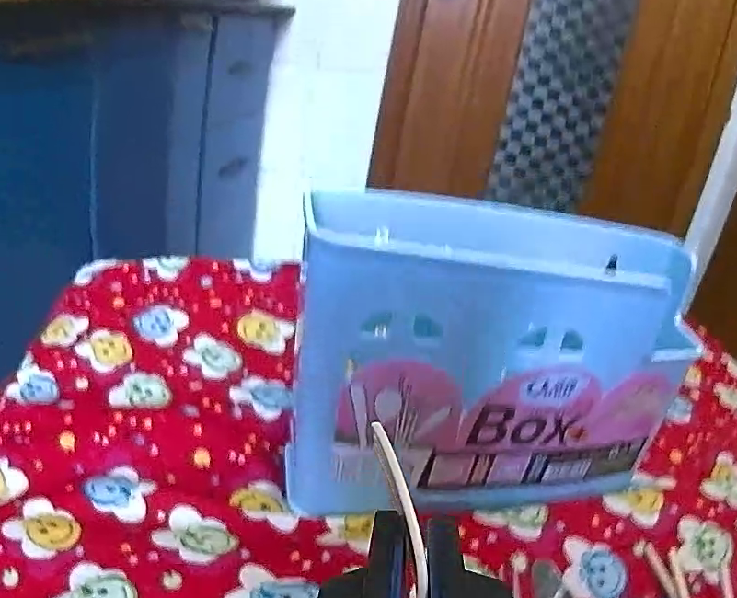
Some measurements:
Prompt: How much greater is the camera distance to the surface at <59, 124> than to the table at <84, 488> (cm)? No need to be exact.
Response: 36 centimetres.

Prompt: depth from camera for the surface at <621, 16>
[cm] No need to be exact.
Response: 117 centimetres.

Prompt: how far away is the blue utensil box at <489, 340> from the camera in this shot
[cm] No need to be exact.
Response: 21 centimetres.

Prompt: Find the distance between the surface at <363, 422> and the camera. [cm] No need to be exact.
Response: 22 centimetres.

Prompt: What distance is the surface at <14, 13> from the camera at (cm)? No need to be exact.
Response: 45 centimetres.

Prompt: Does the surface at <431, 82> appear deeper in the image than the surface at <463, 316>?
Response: Yep.

